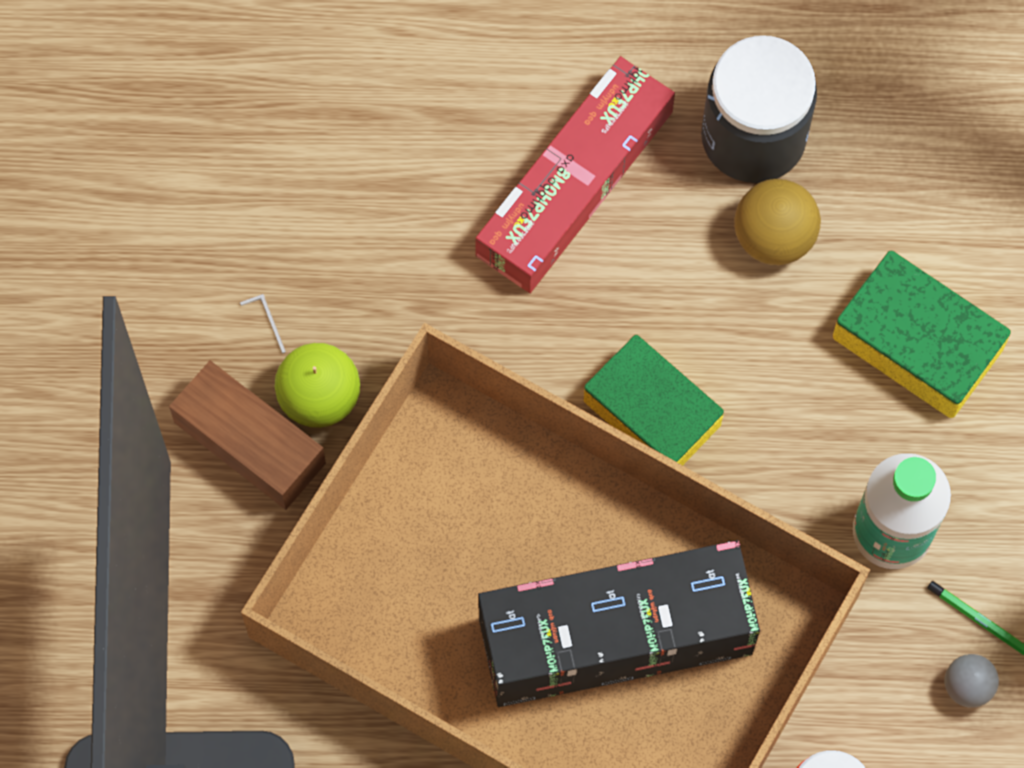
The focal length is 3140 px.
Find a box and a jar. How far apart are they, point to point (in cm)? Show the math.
Box: pixel (618, 623), depth ≈ 227.9 cm
Jar: pixel (758, 109), depth ≈ 237.9 cm
Gap in the image plane ≈ 39.7 cm
Depth gap = 237.9 - 227.9 = 10.0 cm
Distance = √(gap in the image plane² + depth gap²) = √(39.7² + 10.0²) = 40.9 cm
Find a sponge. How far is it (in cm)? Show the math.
Pixel: (921, 333)
Edge pixels: (858, 291), (983, 376)
Size in the image = √((983 - 858)² + (376 - 291)²) = 151 px
Physical size ≈ 11.5 cm
Depth = focal length × physical size / size in the image = 3140 × 11.5 / 151 = 239.1 cm
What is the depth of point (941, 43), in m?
2.514
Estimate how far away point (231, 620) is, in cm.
235.9
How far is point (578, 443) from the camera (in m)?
2.394
